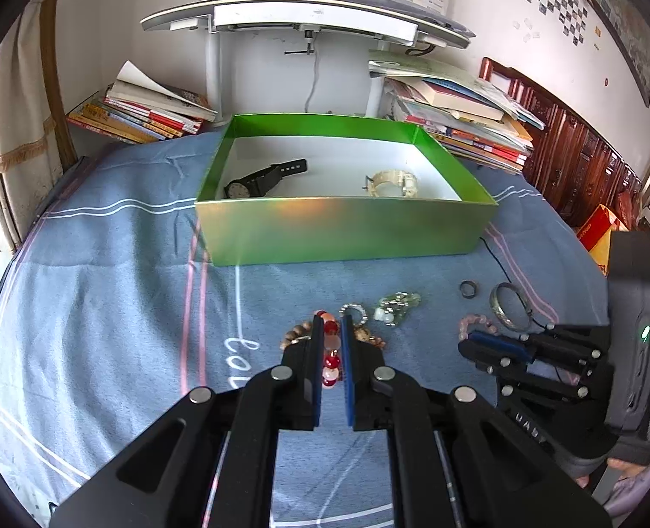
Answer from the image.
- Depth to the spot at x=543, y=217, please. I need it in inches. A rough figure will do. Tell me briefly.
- The camera is 14 inches from the spot at x=543, y=217.
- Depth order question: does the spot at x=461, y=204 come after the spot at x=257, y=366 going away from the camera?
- yep
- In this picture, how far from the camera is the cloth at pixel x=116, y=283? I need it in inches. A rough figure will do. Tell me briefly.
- 8 inches.
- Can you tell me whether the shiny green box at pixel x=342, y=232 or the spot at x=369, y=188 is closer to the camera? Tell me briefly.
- It's the shiny green box at pixel x=342, y=232.
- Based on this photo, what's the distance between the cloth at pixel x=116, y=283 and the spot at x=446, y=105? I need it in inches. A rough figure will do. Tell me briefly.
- ~20 inches
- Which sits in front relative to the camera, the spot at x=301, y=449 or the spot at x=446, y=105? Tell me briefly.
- The spot at x=301, y=449 is the nearer one.
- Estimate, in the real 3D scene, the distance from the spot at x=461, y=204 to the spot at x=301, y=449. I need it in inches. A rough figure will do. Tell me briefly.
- Around 9 inches.
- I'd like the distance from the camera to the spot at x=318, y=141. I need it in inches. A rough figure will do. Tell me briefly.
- The depth is 13 inches.
